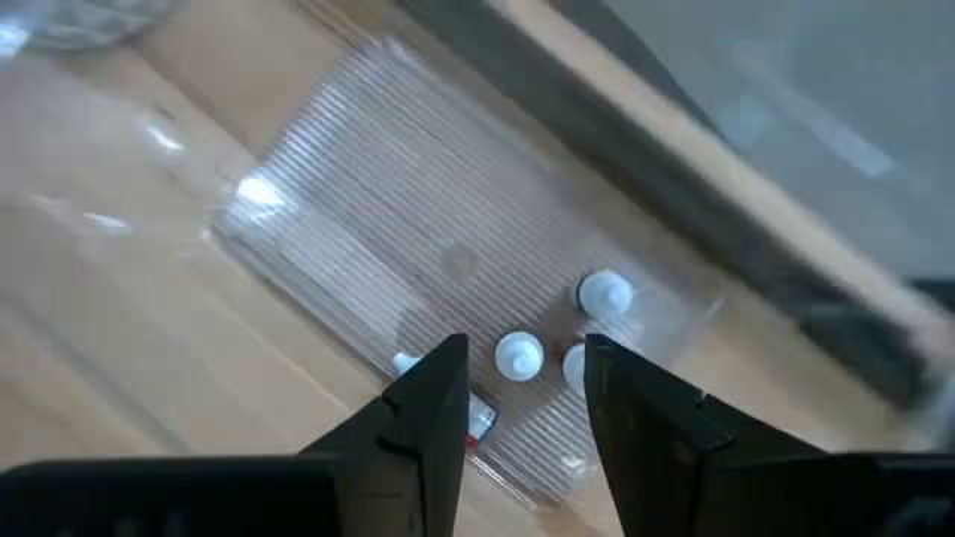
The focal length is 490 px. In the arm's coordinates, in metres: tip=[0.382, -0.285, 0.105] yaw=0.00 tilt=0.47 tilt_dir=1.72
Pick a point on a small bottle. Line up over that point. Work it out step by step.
Small bottle: pixel (518, 352)
Spot straight below the gripper: (523, 337)
Gap right in the image ≈ -0.003 m
Gap up in the image ≈ -0.007 m
Image right, in the arm's axes = (cos(yaw), sin(yaw)) = (cos(0.00), sin(0.00)) = (1.000, 0.000)
Image up, in the arm's axes = (-sin(yaw), cos(yaw)) = (0.000, 1.000)
Move = gap right × image right + gap up × image up = -0.003 × (1.000, 0.000) + (-0.007) × (0.000, 1.000) = (-0.003, -0.007) m
New position = tip + move = (0.382, -0.285) + (-0.003, -0.007) = (0.379, -0.292) m
Distance to move = √((-0.003)² + (-0.007)²) = 0.008 m
Already lined up (within 0.02 m)? 0.008 < 0.02, so yes
